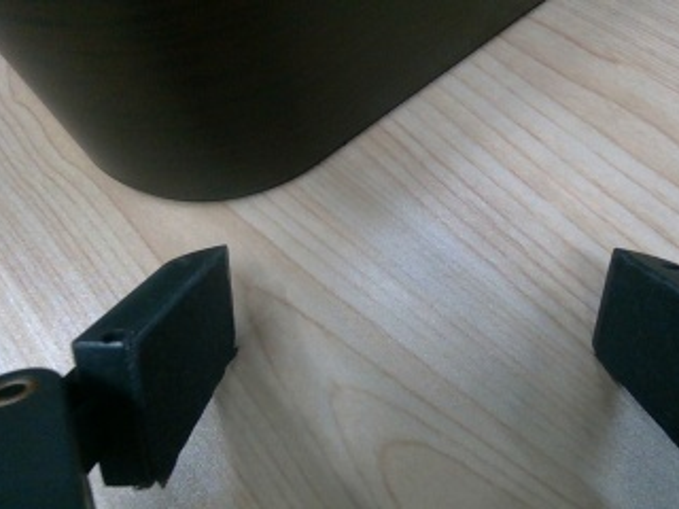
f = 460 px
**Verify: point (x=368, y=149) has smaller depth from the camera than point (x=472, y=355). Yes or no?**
no

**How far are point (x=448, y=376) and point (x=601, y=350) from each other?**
The direct distance between point (x=448, y=376) and point (x=601, y=350) works out to 1.2 inches.

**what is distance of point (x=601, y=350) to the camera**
The z-distance from the camera to point (x=601, y=350) is 3.6 inches.

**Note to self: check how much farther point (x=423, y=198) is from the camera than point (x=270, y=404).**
The range offset of point (x=423, y=198) beyond point (x=270, y=404) is 0.8 inches.

